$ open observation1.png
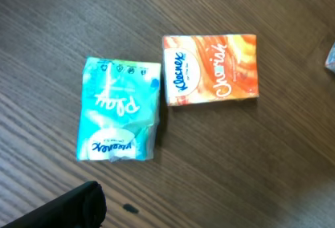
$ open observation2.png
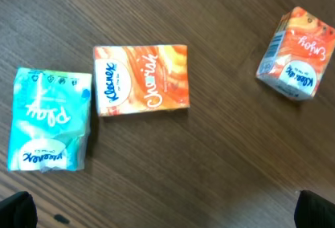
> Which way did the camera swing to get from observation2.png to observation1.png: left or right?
Left.
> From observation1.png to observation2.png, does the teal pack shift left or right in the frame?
Left.
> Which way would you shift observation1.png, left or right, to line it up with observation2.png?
Left.
